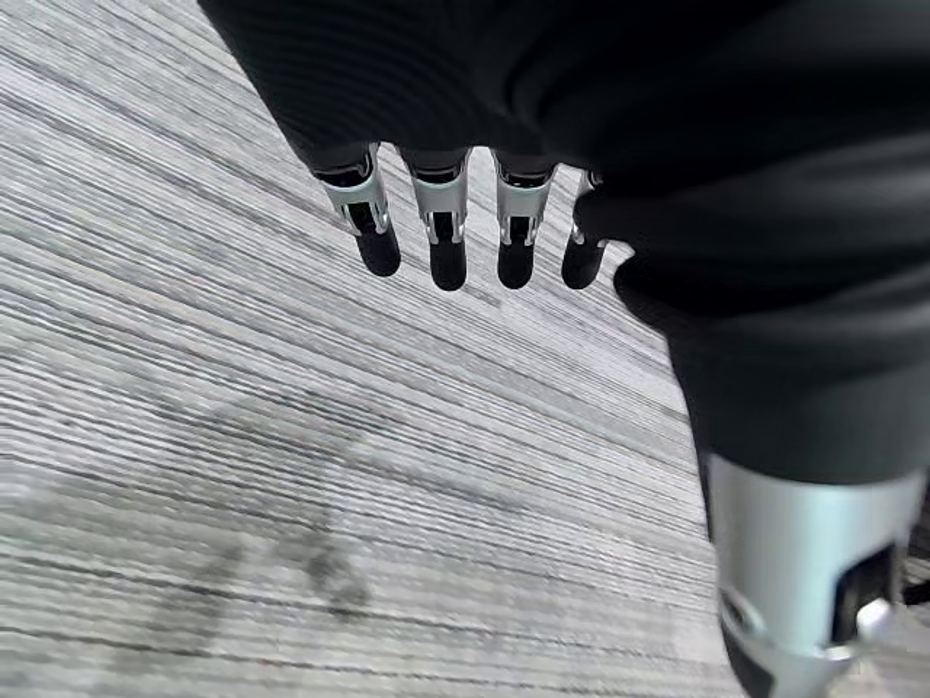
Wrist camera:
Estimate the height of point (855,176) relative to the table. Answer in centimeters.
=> 27.9
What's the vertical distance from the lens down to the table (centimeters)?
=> 28.3
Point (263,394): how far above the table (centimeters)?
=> 0.0
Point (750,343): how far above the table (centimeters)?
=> 26.2
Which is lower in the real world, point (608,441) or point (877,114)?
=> point (608,441)
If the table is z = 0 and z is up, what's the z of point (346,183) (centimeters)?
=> 19.4
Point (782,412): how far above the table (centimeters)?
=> 26.0
